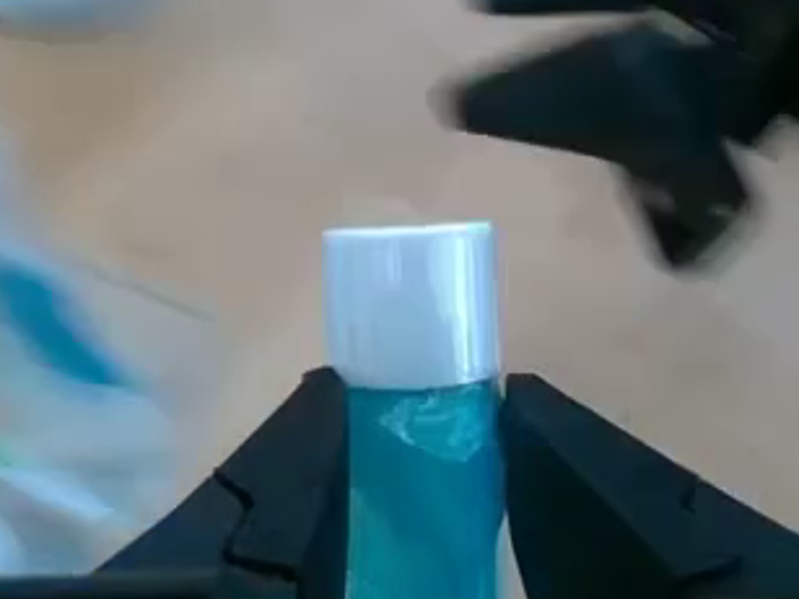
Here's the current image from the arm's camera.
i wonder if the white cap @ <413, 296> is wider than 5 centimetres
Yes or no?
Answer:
No.
